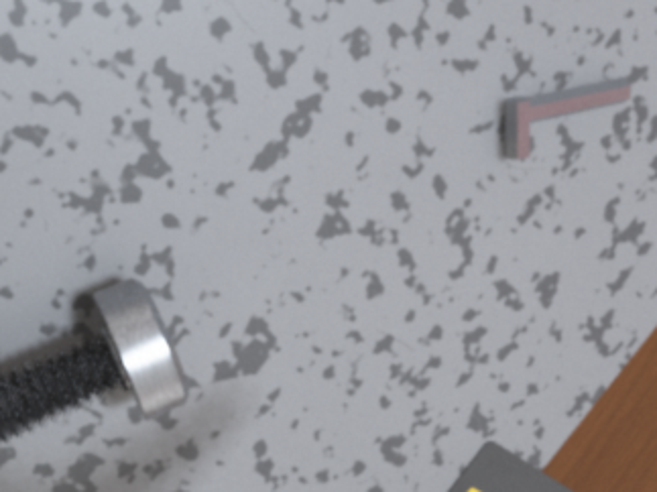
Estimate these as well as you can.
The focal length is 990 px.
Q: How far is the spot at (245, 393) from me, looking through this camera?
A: Roughly 12.1 inches.
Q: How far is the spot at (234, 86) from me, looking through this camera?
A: Roughly 10.8 inches.
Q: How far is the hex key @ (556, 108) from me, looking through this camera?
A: Roughly 12.3 inches.
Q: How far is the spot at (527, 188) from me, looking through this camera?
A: Roughly 12.8 inches.
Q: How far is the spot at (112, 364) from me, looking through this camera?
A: Roughly 10.2 inches.
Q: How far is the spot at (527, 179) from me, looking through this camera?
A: Roughly 12.8 inches.
